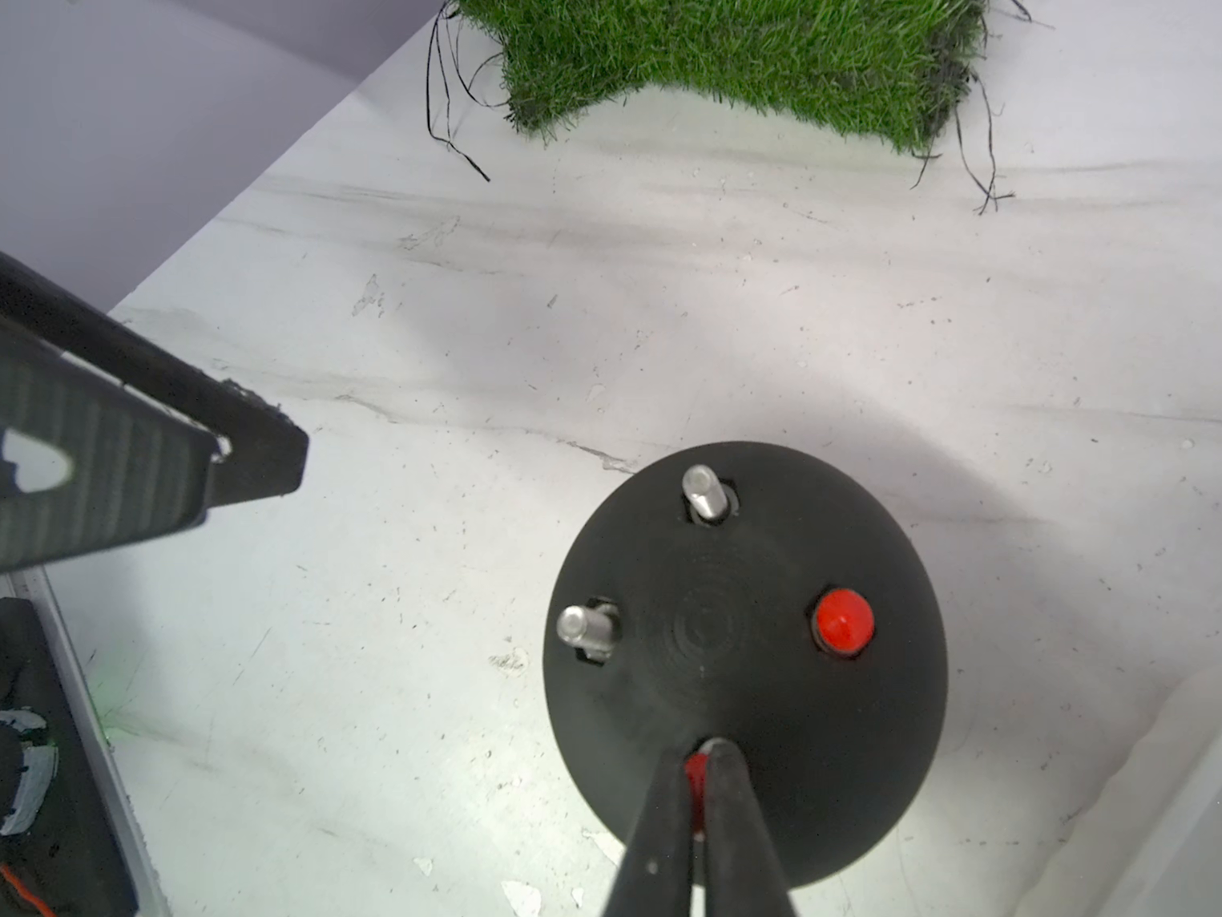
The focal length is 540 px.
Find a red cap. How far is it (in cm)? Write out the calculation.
Position in the image: (841, 616)
Endpoints: (823, 646), (862, 597)
Size in the image = sqrt((862 - 823)**2 + (646 - 597)**2) = 63 px
Actual size ~ 1.2 cm
Distance = focal length * actual size / size in the image = 540 * 1.2 / 63 = 10.3 cm
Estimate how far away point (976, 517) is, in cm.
22.7
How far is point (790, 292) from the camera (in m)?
0.28
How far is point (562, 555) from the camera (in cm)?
25.8
